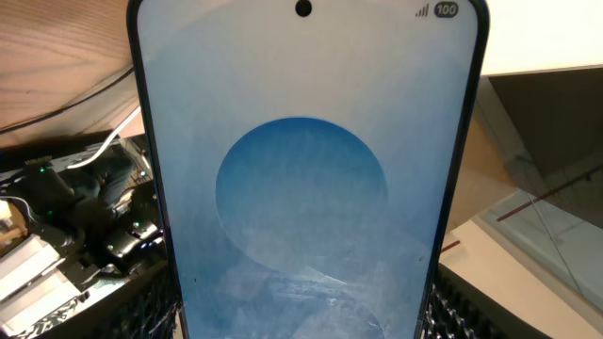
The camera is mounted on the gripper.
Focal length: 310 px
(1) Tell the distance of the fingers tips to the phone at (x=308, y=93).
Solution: 5.7 cm, roughly.
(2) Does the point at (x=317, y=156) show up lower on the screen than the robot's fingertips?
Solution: No.
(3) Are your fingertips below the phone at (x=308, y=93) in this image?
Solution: Yes.
